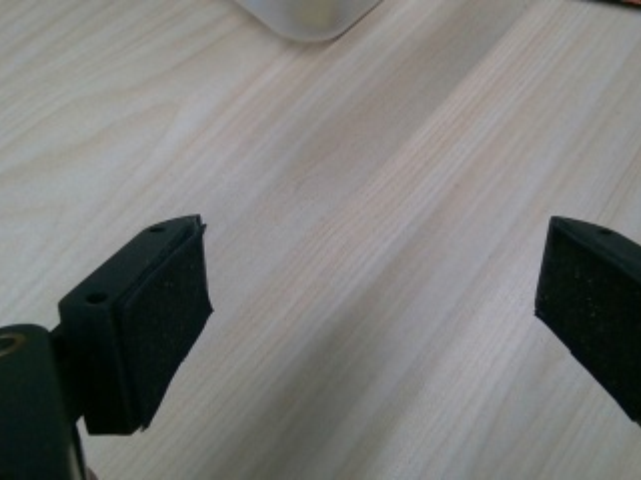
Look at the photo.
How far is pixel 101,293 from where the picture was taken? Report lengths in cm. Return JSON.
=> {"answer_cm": 7.1}
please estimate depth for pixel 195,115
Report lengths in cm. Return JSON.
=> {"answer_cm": 17.3}
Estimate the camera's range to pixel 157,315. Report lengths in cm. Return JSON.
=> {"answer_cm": 8.1}
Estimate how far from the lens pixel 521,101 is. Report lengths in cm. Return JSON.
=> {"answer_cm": 19.1}
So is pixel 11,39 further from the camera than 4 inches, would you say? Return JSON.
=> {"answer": true}
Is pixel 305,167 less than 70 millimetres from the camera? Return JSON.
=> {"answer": false}
